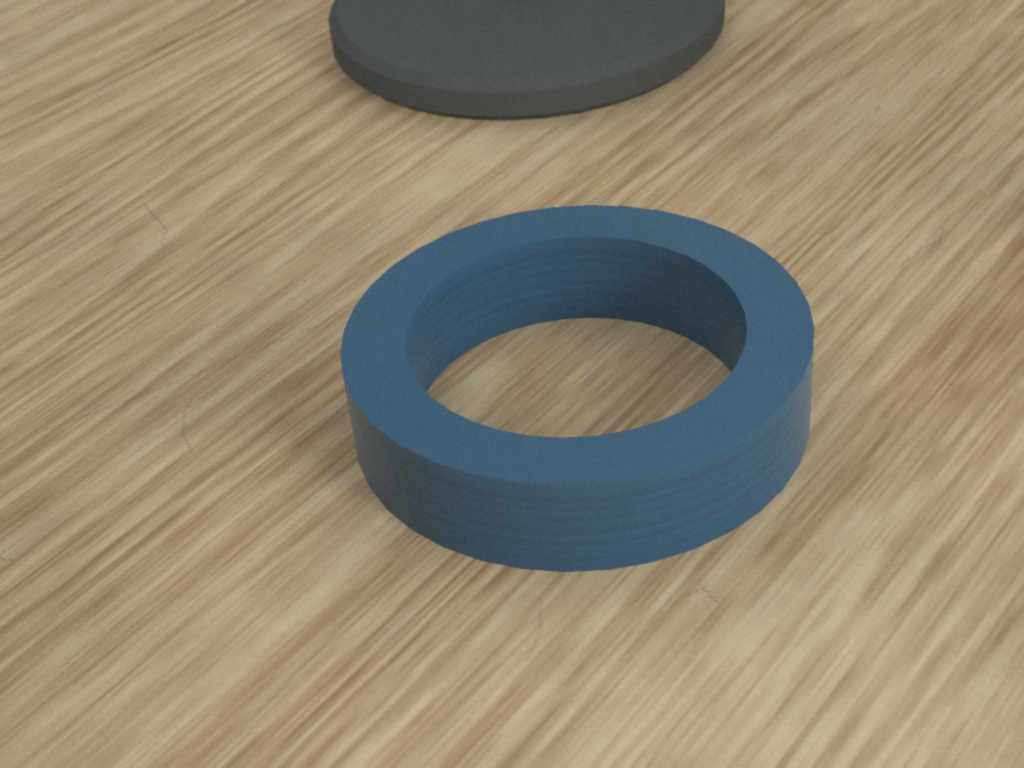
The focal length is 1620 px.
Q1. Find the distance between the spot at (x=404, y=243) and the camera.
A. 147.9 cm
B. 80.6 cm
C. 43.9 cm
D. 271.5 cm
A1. C

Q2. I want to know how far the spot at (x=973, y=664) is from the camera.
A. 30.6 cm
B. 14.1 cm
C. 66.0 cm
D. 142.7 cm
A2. A

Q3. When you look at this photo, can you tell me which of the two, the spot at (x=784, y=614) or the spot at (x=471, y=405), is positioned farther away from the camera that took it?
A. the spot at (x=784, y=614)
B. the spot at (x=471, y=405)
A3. B

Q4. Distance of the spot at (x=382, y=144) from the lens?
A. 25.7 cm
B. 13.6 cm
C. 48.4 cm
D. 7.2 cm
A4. C

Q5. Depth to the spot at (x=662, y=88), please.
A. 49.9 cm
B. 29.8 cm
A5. A

